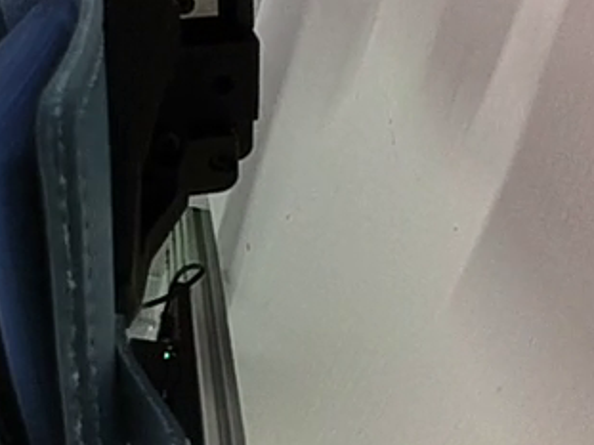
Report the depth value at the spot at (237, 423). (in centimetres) 38.2
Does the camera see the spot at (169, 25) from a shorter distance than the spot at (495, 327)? yes
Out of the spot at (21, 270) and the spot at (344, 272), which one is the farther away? spot at (344, 272)
